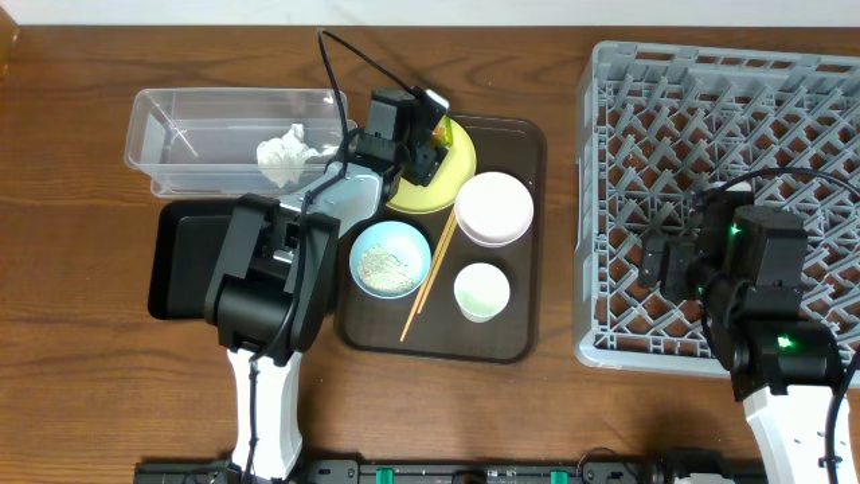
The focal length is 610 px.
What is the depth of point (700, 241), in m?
0.663
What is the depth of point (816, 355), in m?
0.493
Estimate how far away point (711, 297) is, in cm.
60.1
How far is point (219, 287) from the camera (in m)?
0.537
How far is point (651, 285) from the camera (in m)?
0.704
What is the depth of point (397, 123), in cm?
77.7
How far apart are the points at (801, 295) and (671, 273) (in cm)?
14.7
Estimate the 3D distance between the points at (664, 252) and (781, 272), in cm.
15.8
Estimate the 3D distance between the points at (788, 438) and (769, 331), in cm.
8.6
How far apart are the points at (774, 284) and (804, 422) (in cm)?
12.1
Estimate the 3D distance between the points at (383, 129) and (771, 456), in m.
0.531
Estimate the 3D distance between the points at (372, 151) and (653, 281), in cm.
37.4
